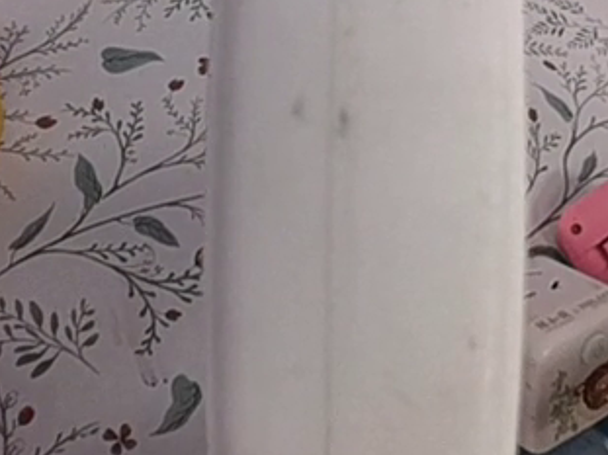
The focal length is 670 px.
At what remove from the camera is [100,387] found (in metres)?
0.26

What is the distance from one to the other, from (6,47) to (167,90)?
9.1cm

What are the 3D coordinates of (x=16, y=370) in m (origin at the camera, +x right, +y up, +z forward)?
(-0.116, -0.060, 0.252)

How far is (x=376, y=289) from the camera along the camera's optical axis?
56 millimetres

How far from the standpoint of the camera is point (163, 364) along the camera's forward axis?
268 mm

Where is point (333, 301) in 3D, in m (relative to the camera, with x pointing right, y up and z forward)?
(0.002, -0.006, 0.056)

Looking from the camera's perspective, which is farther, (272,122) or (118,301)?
(118,301)

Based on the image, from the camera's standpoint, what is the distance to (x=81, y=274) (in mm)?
276

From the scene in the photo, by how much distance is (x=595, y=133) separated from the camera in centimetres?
38.5

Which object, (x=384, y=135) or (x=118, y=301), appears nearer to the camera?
(x=384, y=135)

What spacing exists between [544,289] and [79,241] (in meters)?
0.20

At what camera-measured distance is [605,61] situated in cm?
42.1

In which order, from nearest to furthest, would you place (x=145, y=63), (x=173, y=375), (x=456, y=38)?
1. (x=456, y=38)
2. (x=173, y=375)
3. (x=145, y=63)

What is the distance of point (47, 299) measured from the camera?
0.27 m

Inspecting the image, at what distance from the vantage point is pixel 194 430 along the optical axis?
258 mm

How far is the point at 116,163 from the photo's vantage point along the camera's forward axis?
30.4cm

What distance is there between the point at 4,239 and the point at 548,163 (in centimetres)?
28.9

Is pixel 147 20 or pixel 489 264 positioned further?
pixel 147 20

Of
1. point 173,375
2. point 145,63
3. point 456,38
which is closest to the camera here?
point 456,38

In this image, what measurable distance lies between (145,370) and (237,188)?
22.5cm

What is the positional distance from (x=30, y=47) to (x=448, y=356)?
12.84 inches

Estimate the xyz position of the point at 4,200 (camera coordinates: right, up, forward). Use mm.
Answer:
(-136, 9, 283)
